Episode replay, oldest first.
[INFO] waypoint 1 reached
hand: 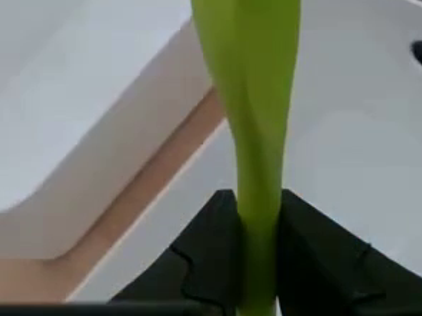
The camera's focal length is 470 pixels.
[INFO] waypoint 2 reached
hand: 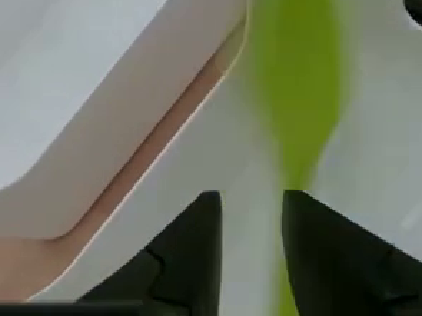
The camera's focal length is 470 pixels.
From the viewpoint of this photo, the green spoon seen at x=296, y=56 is 6.7 inches away.
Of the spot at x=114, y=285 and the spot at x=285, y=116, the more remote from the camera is the spot at x=285, y=116.
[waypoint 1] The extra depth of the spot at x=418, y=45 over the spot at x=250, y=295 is 2.2 inches.
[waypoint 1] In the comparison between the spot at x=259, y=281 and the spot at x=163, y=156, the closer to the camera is the spot at x=259, y=281.
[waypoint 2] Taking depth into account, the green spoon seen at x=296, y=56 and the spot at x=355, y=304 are 4.7 inches apart.
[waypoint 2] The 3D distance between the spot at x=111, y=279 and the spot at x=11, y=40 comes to 9.9 inches.
